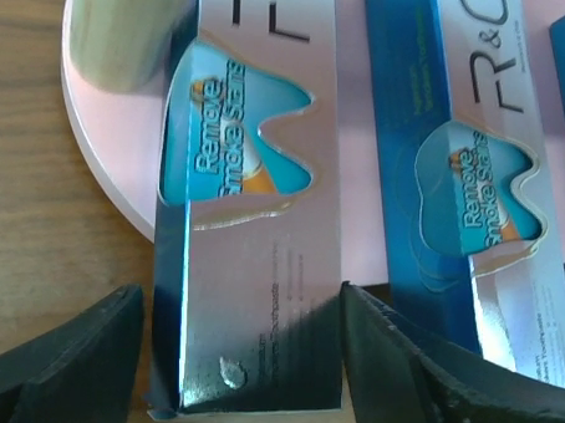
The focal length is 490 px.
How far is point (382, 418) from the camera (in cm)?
10.4
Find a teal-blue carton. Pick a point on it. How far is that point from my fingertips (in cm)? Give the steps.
Where the fingertips would meet: pixel (239, 295), depth ≈ 14.9 cm
Teal-blue carton: pixel (473, 238), depth ≈ 16.8 cm
Forward = object depth - fingertip depth = 16.8 - 14.9 = 1.9 cm
Right of the fingertips ≈ 8.0 cm
Down from the fingertips ≈ -1.7 cm
Distance = √(forward² + right² + down²) = √(1.9² + 8.0² + (-1.7)²) = 8.4 cm
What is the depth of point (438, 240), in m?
0.18
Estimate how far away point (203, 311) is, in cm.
12.6
